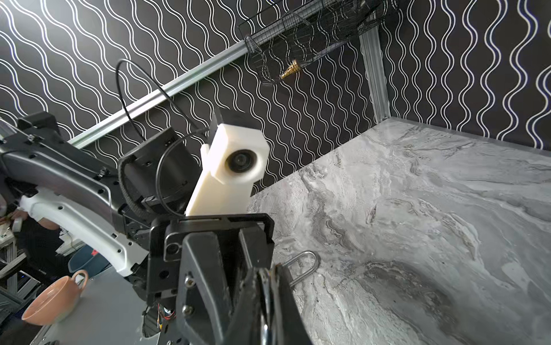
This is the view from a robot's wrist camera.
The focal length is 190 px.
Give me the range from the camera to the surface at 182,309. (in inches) It's roughly 5.1 inches from the lens.
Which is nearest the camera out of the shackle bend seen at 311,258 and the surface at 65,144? The surface at 65,144 is nearer the lens.
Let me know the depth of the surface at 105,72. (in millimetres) It's 502 millimetres away.
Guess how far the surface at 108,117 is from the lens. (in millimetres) 540 millimetres from the camera.
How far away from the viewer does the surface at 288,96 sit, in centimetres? 63.4 centimetres.
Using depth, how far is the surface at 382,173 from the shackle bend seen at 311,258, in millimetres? ~269 millimetres
